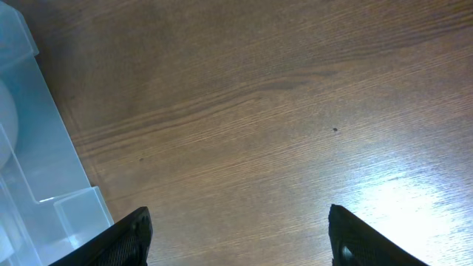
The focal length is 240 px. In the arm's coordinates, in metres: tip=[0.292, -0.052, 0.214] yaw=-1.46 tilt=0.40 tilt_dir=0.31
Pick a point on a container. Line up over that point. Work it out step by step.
Container: at (55, 214)
Going straight down, the gripper lands at: (249, 152)
Offset right in the image: about -0.283 m
Offset up in the image: about -0.097 m
Image right, in the arm's axes = (cos(yaw), sin(yaw)) = (cos(-1.46), sin(-1.46)) = (0.111, -0.994)
Image up, in the arm's axes = (-sin(yaw), cos(yaw)) = (0.994, 0.111)
Move = offset right * image right + offset up * image up = -0.283 * (0.111, -0.994) + (-0.097) * (0.994, 0.111) = (-0.128, 0.271) m
Goal = tip + move = (0.292, -0.052) + (-0.128, 0.271) = (0.164, 0.219) m
Length of the move = sqrt((-0.128)^2 + 0.271^2) = 0.300 m
Lined up already (within 0.02 m)? 0.300 >= 0.02, so no
